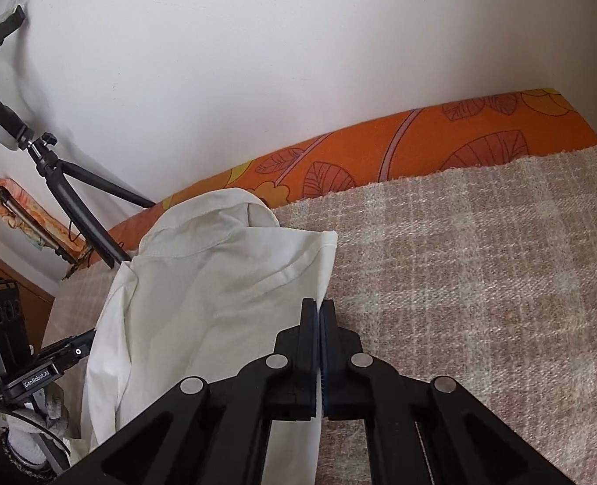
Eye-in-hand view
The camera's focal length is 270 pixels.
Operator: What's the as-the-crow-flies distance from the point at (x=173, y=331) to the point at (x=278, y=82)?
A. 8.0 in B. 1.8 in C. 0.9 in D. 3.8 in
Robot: A.
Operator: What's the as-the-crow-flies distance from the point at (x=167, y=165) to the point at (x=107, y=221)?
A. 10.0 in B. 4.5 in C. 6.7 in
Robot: A.
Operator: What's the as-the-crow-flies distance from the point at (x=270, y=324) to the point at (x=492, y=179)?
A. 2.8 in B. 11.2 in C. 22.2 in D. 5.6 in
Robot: D.
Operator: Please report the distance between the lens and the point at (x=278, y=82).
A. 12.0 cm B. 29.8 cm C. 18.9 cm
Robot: C.
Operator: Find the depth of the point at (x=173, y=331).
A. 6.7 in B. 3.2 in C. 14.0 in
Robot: A.
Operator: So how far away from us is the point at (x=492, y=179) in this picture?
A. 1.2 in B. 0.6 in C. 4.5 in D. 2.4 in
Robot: C.
